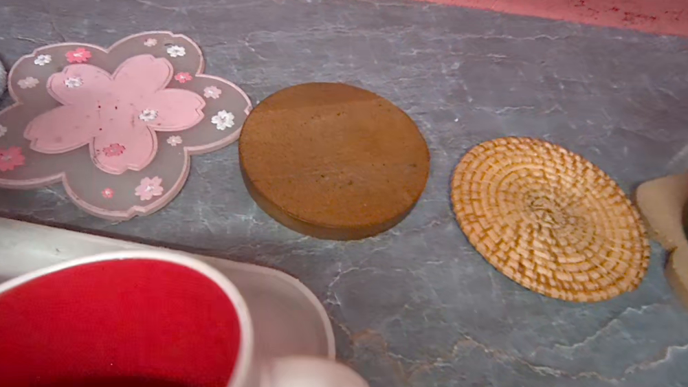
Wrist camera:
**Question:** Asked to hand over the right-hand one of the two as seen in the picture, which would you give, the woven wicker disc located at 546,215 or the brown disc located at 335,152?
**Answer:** the woven wicker disc

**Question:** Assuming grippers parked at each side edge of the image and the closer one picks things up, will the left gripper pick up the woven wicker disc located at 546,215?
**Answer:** no

